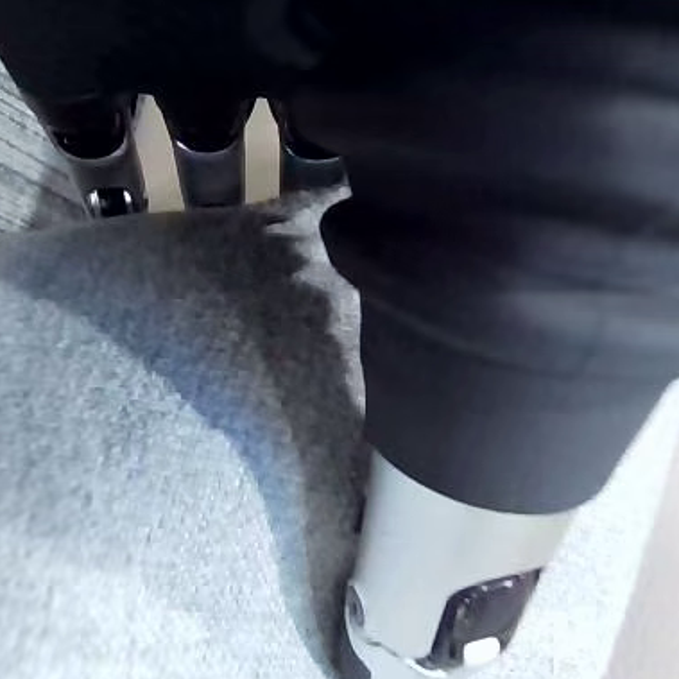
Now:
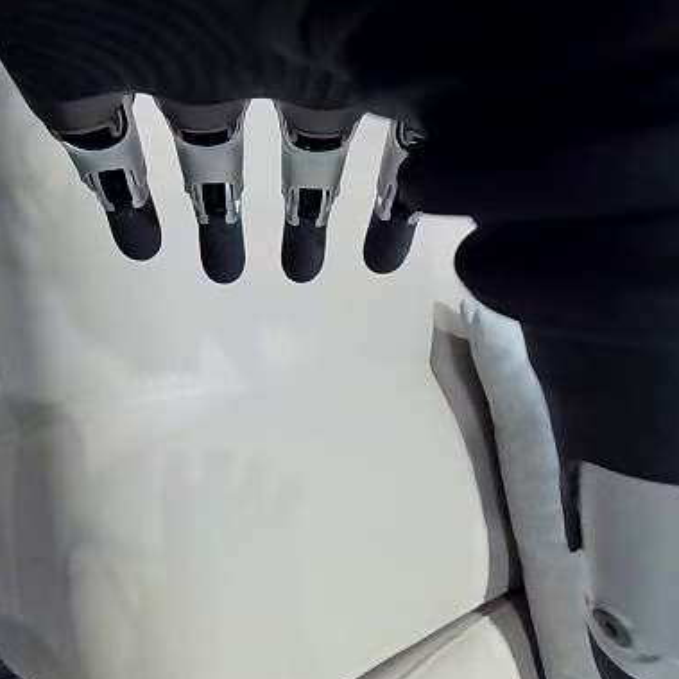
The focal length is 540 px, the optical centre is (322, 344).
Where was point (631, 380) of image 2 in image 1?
on the gripper
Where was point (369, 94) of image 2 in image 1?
on the gripper
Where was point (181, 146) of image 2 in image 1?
on the gripper
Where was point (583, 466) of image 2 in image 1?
on the gripper
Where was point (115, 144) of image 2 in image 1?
on the gripper
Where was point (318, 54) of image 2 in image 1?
on the gripper
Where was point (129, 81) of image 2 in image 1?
on the gripper
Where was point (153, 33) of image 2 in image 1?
on the gripper
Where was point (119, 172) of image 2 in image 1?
on the gripper
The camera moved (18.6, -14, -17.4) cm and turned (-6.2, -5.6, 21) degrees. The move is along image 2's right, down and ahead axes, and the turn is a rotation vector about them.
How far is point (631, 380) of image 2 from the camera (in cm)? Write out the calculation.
In image 1: it moves with the camera, so can't triangulate
Depth ≈ 6.2 cm
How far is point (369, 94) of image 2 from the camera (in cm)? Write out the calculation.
In image 1: it moves with the camera, so can't triangulate
Depth ≈ 6.9 cm
